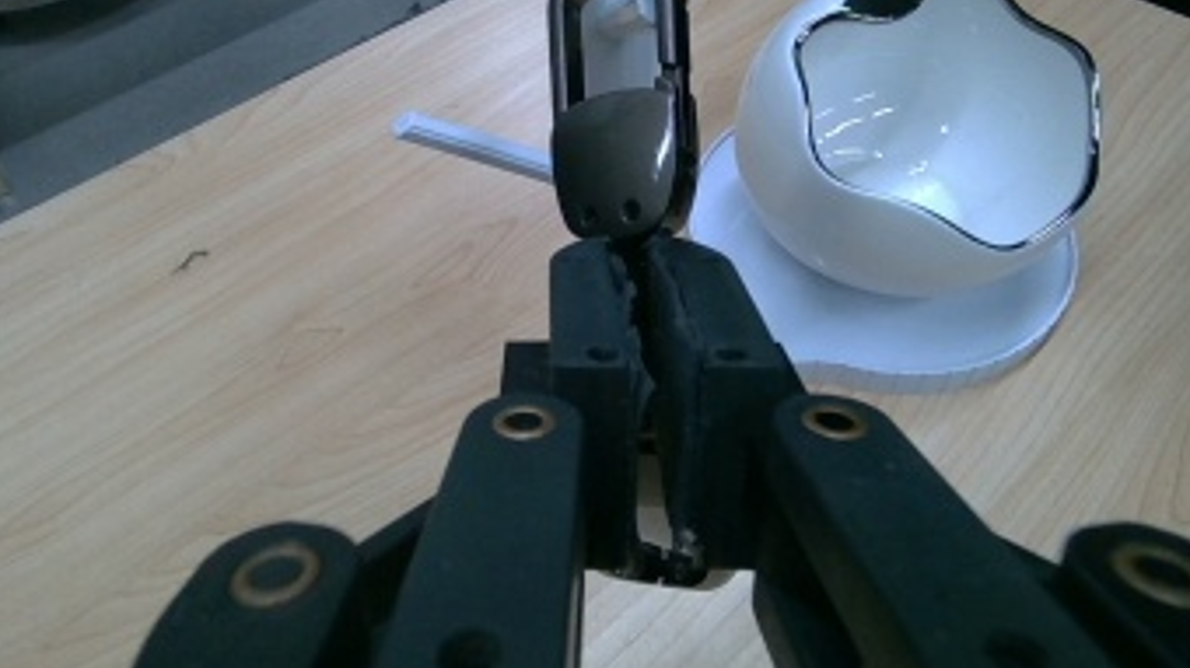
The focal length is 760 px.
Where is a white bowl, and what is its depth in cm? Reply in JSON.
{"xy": [918, 110], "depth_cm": 33.8}
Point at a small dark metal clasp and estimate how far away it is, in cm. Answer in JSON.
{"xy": [635, 211], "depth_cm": 12.0}
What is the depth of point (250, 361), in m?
0.340
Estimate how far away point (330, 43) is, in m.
1.508
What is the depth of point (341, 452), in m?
0.309
